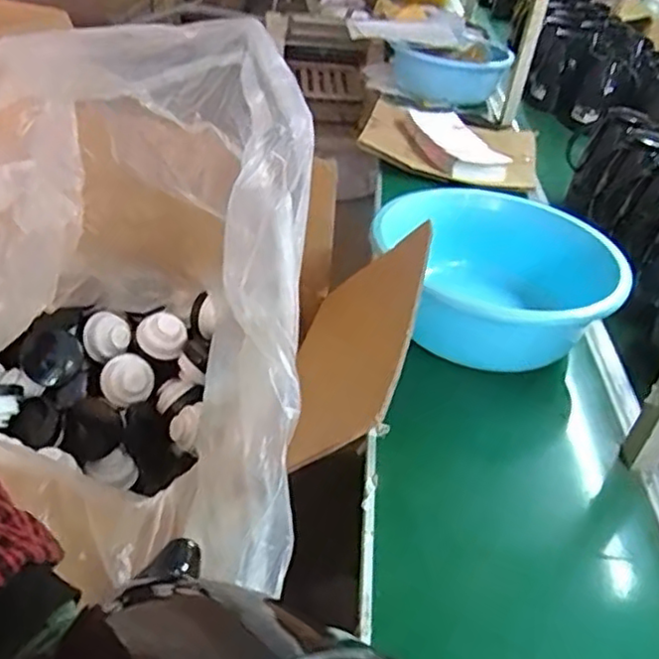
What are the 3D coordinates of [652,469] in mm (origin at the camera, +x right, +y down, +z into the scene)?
(395, 172, 812)

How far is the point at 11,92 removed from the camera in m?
0.62

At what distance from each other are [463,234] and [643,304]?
30.9 centimetres

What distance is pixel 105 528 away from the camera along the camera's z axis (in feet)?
1.98

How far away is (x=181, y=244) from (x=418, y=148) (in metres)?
0.86

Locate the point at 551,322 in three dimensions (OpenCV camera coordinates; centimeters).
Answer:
(28.0, -0.9, 83.8)

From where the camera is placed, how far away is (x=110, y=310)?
962mm

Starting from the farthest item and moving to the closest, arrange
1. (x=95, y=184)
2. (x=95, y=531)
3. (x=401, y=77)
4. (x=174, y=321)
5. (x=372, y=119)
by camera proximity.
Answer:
(x=401, y=77) → (x=372, y=119) → (x=174, y=321) → (x=95, y=184) → (x=95, y=531)

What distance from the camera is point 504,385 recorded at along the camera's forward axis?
940mm

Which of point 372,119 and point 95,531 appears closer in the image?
point 95,531

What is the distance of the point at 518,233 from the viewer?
1.10 m

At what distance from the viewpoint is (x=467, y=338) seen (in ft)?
2.96

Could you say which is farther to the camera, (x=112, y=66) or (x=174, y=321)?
(x=174, y=321)

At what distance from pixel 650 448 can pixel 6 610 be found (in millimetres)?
715

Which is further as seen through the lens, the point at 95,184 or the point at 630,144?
the point at 630,144

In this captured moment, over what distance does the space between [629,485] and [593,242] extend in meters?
0.39

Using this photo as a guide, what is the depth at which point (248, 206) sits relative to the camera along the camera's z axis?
67.3cm

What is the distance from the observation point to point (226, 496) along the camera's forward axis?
0.64m

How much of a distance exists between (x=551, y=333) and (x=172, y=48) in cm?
56.4

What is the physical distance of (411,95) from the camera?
2024mm

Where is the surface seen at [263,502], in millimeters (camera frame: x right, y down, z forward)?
(-59, 154, 591)

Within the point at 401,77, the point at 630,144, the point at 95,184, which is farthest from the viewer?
the point at 401,77

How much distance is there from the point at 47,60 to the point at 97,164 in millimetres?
185
